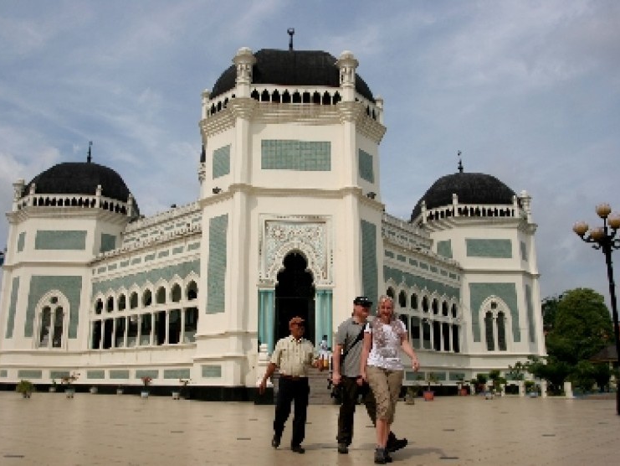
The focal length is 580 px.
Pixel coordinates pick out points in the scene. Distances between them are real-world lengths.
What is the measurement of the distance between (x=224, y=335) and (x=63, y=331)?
51.3 ft

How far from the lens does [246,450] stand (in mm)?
7880

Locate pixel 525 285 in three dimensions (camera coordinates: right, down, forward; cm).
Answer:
(1361, 331, 3703)

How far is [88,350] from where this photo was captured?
33.6m

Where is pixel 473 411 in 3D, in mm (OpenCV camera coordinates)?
(4763, 5192, 17058)

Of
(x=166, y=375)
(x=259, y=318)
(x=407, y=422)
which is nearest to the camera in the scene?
(x=407, y=422)

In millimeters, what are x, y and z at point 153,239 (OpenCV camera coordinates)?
(-9226, 367, 34089)

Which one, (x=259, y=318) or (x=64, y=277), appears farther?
(x=64, y=277)

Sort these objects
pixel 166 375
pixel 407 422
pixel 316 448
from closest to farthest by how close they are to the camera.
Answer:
pixel 316 448 < pixel 407 422 < pixel 166 375

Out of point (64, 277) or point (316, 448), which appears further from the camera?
point (64, 277)

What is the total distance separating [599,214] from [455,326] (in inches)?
782

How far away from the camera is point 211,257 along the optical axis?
83.3ft

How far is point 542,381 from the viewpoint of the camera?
103 ft

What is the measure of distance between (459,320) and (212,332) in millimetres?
17805

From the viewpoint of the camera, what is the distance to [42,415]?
1390 centimetres

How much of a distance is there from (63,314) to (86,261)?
346 centimetres

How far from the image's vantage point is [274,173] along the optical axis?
2549 centimetres

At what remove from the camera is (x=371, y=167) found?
2743 cm

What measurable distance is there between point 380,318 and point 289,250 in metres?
17.0

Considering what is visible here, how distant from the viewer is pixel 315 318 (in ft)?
79.0

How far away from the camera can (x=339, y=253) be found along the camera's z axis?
24.7 meters

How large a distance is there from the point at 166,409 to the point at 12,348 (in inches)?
838

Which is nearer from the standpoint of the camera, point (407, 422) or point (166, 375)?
point (407, 422)
